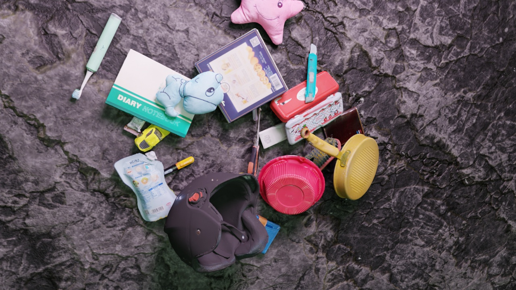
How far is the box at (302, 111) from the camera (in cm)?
103.1
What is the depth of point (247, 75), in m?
0.943
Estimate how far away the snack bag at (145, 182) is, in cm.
97.1
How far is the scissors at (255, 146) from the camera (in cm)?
100.3
